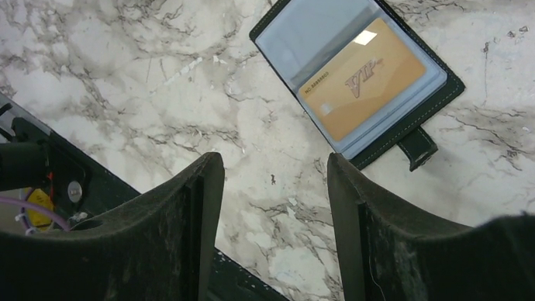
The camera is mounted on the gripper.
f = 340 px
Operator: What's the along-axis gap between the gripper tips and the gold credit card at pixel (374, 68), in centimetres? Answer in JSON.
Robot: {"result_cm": 10.6}
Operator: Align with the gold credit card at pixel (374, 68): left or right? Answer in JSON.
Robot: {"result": "right"}
